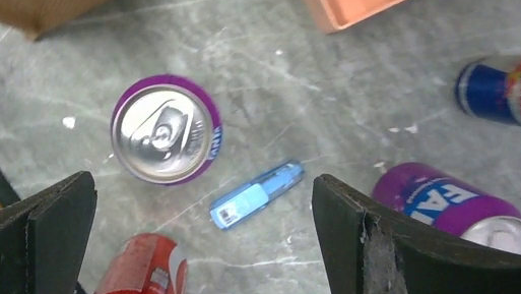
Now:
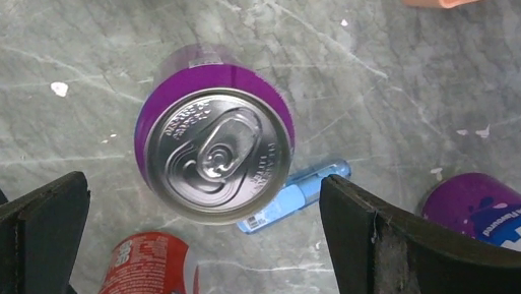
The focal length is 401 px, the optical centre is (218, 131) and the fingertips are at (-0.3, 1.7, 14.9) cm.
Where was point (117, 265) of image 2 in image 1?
[116, 256]
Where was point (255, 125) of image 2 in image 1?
[185, 109]
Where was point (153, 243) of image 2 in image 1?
[146, 239]
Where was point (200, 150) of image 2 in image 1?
[150, 129]
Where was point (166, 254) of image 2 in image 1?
[155, 245]
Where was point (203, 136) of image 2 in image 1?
[151, 120]
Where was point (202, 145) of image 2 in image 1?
[151, 126]
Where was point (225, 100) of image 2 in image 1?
[164, 94]
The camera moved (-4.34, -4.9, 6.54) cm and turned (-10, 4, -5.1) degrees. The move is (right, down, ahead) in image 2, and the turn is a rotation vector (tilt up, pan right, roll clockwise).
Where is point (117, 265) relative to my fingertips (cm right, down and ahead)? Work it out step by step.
Same point in image 1: (116, 256)
Lens distortion: small
With the camera's turn undone = (116, 256) rotated by (10, -4, 5.1) degrees = (82, 174)
Parallax in y = 174 - 265 = -91 px
Pixels from centre = 174 - 131 = 43 px
Depth = (focal length × move down - pixels from centre × move ahead) / parallax = (401 × (-4.9) - 43 × 6.54) / (-91) = (-1964.9 - 281.22) / (-91) = -2246.12 / (-91) = 24.7 cm
Right of the camera = (x - centre x) × depth / focal length = (117 - 218) × 24.7 / 401 = -6.2 cm
Down from the camera = (y - centre y) × depth / focal length = (265 - 131) × 24.7 / 401 = 8.3 cm
From the fingertips = (right, down, depth) - fingertips = (-6.2, 8.3, 24.7) - (-0.3, 1.7, 14.9) = (-5.9, 6.6, 9.8) cm
Between the fingers? no
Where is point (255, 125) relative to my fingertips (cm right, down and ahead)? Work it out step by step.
Same point in image 1: (185, 109)
Lens distortion: small
With the camera's turn undone = (185, 109) rotated by (10, -4, 5.1) degrees = (161, 33)
Parallax in x = 161 - 255 = -94 px
Pixels from centre = 161 - 218 = -57 px
Depth = (focal length × move right - pixels from centre × move ahead) / parallax = (401 × (-4.34) - (-57) × 6.54) / (-94) = (-1740.34 - (-372.78)) / (-94) = -1367.56 / (-94) = 14.5 cm
Right of the camera = (x - centre x) × depth / focal length = (255 - 218) × 14.5 / 401 = 1.3 cm
Down from the camera = (y - centre y) × depth / focal length = (125 - 131) × 14.5 / 401 = -0.2 cm
From the fingertips = (right, down, depth) - fingertips = (1.3, -0.2, 14.5) - (-0.3, 1.7, 14.9) = (1.6, -1.9, -0.4) cm
Between the fingers? maybe
